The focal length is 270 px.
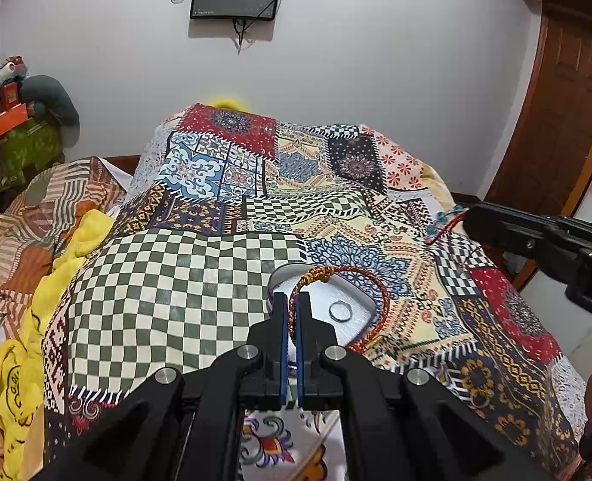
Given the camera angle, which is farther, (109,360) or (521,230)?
(109,360)

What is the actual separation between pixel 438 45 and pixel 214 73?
1289 mm

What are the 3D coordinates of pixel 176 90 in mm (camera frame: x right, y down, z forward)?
(-608, -762, 1090)

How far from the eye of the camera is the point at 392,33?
1.03 meters

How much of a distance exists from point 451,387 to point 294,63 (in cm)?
139.3

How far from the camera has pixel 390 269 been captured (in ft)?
0.98

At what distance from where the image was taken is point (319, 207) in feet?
1.29

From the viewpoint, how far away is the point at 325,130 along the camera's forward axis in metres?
0.71

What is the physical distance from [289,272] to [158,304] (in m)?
0.13

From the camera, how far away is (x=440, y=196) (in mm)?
626

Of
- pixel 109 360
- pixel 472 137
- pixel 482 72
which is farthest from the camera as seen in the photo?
pixel 472 137

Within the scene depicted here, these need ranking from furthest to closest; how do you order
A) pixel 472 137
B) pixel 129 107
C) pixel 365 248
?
pixel 472 137
pixel 129 107
pixel 365 248

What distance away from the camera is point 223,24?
911mm

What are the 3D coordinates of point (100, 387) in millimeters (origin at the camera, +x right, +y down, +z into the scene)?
(-167, 128, 154)

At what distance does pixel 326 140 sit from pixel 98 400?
739mm

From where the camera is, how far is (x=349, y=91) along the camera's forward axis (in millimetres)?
1257

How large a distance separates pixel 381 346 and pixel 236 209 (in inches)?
11.59

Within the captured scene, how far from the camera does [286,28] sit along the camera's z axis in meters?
0.98

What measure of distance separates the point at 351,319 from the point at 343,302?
20 millimetres

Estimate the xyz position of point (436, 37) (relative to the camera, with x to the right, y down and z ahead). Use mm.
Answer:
(829, -1174, 1035)

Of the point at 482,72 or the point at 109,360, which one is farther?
the point at 482,72

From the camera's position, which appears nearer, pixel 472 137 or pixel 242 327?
pixel 242 327

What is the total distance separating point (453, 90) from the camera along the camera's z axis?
128.1 cm
